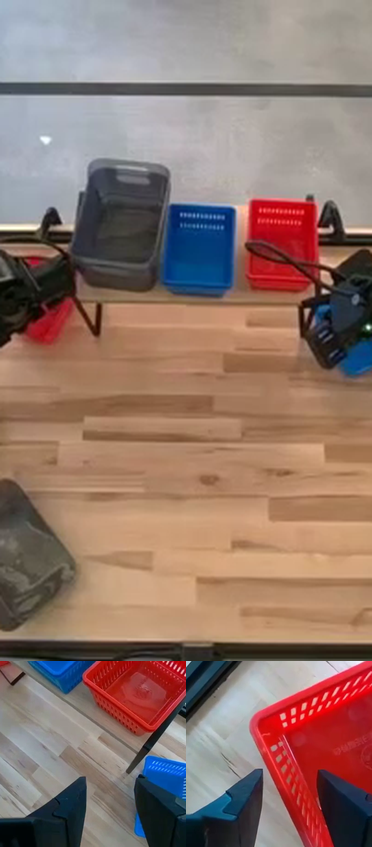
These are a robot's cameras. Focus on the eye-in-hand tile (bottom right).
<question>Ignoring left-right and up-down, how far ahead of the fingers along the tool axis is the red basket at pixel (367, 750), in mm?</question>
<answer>43mm</answer>
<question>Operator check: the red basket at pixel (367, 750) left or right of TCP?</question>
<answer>right</answer>
